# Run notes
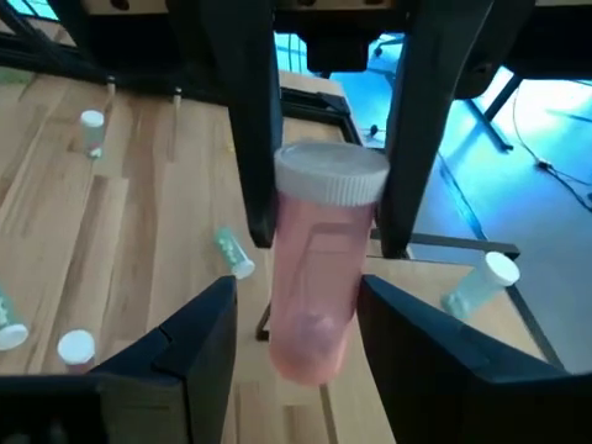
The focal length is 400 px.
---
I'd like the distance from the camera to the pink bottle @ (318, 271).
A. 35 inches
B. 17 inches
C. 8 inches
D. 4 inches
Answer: D. 4 inches
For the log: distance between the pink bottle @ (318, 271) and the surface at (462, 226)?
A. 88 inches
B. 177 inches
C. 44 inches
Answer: A. 88 inches
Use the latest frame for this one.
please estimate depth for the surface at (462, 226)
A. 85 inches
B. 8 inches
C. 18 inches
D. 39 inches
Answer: A. 85 inches
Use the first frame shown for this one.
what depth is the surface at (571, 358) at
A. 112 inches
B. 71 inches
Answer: B. 71 inches
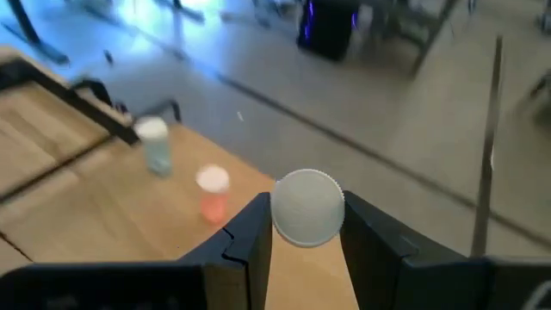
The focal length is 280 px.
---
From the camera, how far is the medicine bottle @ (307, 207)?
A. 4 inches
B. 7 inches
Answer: A. 4 inches
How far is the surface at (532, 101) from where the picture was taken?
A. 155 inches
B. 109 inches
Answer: B. 109 inches
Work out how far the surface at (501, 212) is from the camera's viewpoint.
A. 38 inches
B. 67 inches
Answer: B. 67 inches
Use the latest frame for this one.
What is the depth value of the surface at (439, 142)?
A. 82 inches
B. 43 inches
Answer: A. 82 inches
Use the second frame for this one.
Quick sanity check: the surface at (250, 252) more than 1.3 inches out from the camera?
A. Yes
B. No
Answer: A. Yes
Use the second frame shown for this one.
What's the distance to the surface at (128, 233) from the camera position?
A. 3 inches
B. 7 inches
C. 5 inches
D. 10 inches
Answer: D. 10 inches
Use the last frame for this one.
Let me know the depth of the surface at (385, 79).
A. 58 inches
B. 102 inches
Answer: B. 102 inches
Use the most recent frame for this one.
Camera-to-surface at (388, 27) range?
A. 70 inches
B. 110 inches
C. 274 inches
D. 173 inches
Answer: B. 110 inches
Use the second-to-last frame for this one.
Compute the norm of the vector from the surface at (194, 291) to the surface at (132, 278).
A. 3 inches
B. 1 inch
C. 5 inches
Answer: A. 3 inches
